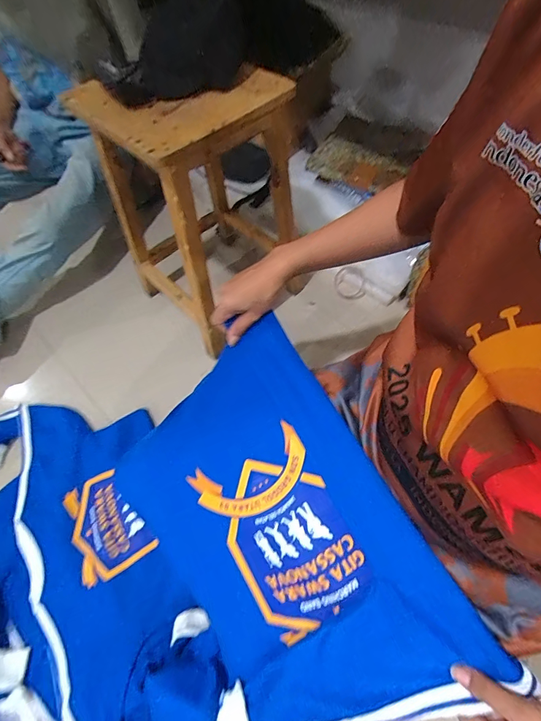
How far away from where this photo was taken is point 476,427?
273mm

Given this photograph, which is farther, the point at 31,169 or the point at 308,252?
the point at 31,169

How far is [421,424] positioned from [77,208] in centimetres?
98.4

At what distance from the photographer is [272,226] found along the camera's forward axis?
3.603ft

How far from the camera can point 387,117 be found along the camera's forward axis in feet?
3.575

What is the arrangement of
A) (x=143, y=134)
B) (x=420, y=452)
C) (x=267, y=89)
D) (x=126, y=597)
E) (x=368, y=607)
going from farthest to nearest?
(x=126, y=597) → (x=267, y=89) → (x=143, y=134) → (x=368, y=607) → (x=420, y=452)

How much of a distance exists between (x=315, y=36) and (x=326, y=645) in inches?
50.25

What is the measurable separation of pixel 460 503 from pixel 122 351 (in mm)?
933

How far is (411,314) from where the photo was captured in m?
0.400

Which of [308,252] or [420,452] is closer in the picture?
[420,452]

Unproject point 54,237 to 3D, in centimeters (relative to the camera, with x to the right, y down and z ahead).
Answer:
(-56.5, -32.2, 92.4)

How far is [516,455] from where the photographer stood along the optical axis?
9.60 inches

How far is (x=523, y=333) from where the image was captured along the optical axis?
0.216 m

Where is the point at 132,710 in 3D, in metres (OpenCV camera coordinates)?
(-0.207, 0.527, 0.530)

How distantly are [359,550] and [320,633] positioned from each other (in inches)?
4.50

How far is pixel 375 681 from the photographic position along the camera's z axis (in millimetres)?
403

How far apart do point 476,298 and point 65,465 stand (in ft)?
2.691

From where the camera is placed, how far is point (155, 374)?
1.005 meters

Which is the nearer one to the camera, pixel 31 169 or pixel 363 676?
pixel 363 676

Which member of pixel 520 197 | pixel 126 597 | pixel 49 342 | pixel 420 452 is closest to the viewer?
pixel 520 197

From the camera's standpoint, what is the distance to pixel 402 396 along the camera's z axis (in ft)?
1.151

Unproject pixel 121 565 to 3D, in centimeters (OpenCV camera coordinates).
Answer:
(-28.1, 38.6, 66.3)

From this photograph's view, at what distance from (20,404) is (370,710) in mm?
902
